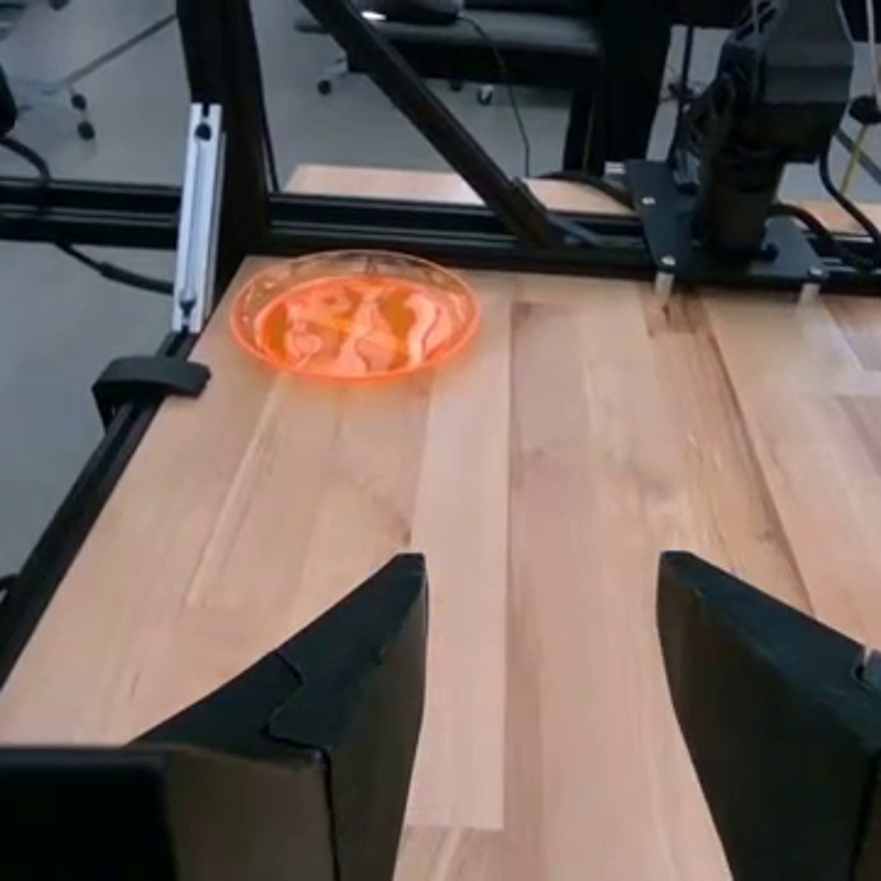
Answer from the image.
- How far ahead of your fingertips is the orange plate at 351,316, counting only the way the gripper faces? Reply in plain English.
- The approach-axis offset between the TCP and the orange plate at 351,316 is 410 millimetres.
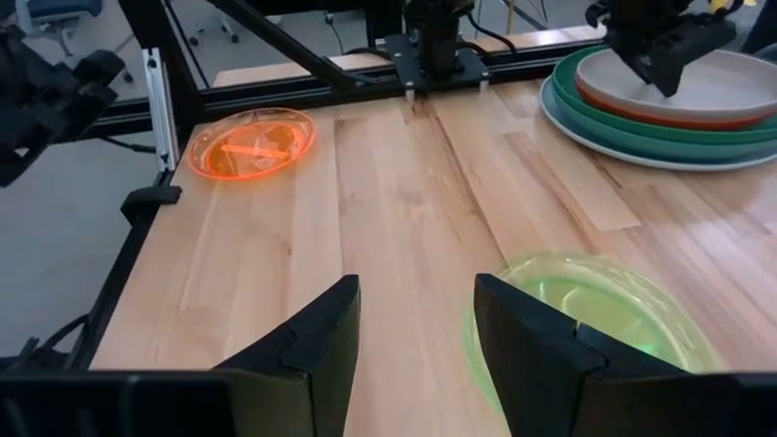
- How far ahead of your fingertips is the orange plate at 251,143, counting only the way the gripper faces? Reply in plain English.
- The approach-axis offset between the TCP and the orange plate at 251,143 is 395 millimetres.
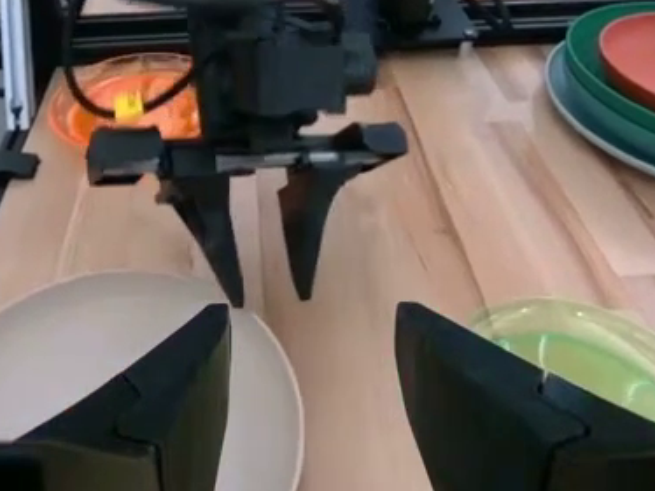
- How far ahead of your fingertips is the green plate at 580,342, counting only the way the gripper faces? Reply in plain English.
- The approach-axis offset between the TCP and the green plate at 580,342 is 186 millimetres.
